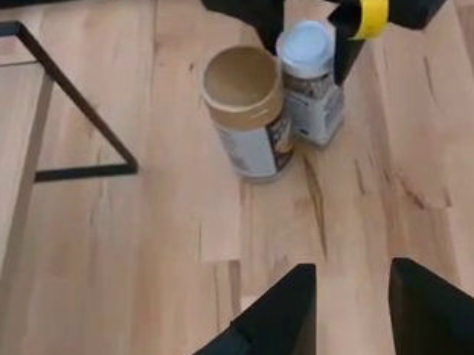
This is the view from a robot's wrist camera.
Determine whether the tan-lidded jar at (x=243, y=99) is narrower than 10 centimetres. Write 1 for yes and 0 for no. 1
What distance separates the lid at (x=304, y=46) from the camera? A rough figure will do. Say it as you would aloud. thirty-six centimetres
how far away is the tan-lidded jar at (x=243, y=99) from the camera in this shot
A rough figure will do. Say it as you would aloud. thirty-four centimetres
